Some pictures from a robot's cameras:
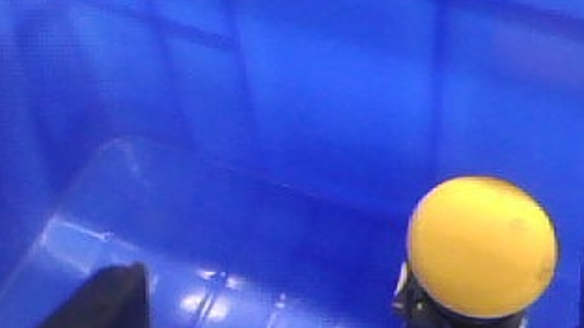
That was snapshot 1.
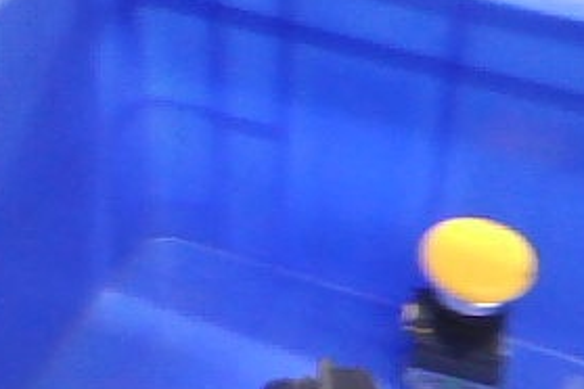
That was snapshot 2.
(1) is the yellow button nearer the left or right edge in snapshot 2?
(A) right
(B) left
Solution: (A) right
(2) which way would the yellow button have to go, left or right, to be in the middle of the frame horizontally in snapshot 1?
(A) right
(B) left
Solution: (B) left
